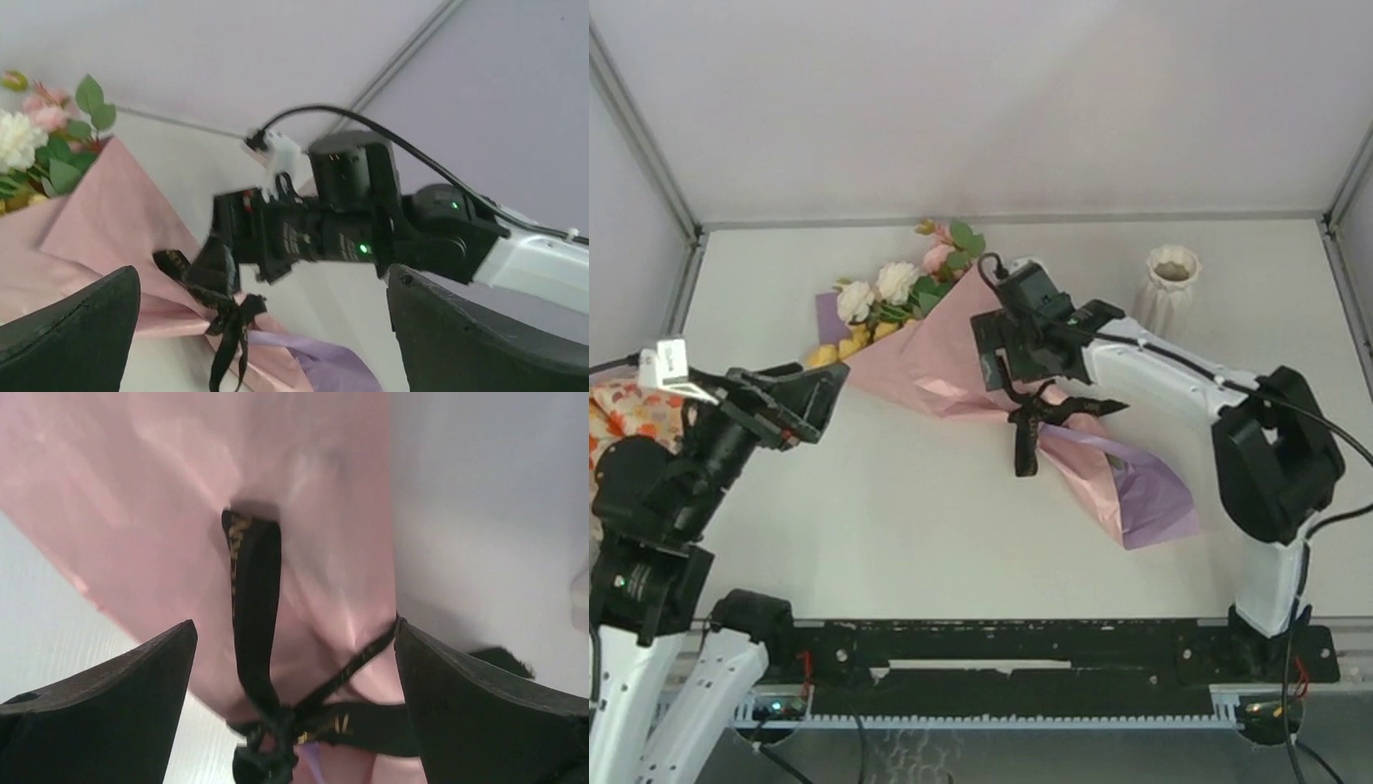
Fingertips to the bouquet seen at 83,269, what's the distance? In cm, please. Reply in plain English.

Straight-line range from the fingertips to the bouquet seen at 83,269: 31.6cm.

